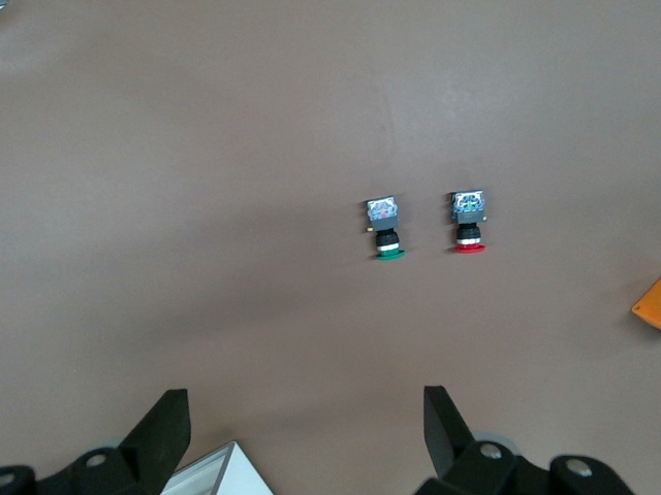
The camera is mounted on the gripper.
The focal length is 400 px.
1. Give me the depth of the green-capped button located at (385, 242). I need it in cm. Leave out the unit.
50.2
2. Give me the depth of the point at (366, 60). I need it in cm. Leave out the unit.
48.2
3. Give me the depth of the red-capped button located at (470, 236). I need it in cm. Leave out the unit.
49.9
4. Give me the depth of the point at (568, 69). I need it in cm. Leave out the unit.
47.8
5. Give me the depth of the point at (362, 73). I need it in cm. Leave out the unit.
48.6
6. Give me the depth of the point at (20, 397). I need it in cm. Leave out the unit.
59.3
